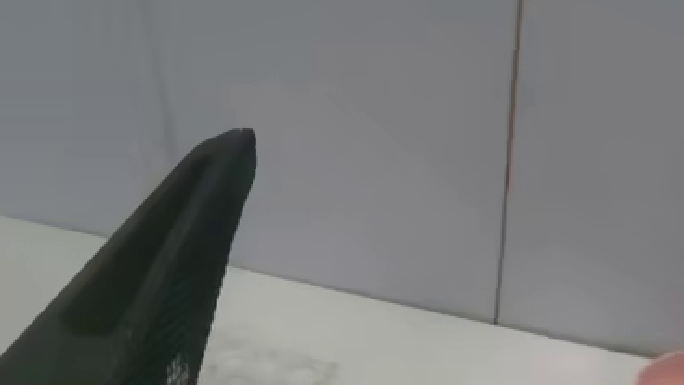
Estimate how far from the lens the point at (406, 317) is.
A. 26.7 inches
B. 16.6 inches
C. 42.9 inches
A
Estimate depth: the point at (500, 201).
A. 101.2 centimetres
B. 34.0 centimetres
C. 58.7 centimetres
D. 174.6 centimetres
C
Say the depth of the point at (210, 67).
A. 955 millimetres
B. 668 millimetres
B
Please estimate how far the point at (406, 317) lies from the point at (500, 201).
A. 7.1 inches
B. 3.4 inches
A
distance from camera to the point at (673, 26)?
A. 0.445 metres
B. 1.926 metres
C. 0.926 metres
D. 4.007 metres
A
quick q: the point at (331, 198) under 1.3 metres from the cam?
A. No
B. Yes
B
